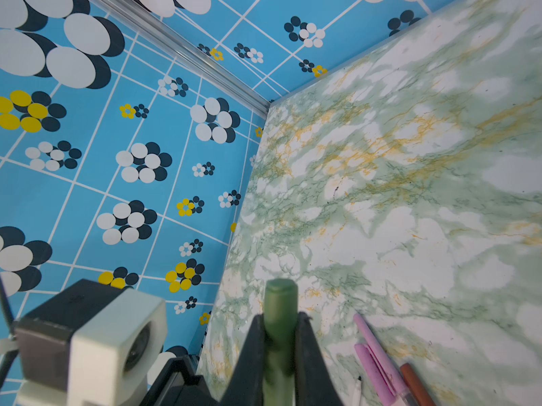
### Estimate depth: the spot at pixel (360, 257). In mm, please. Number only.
312

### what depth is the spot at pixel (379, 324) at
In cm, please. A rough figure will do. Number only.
27

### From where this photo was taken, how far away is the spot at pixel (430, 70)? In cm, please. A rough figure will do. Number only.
31

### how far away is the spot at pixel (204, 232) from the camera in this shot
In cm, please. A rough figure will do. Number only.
66

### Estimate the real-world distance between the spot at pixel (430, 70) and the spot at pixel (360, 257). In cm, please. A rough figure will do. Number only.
26

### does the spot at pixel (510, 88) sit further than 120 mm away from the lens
Yes.

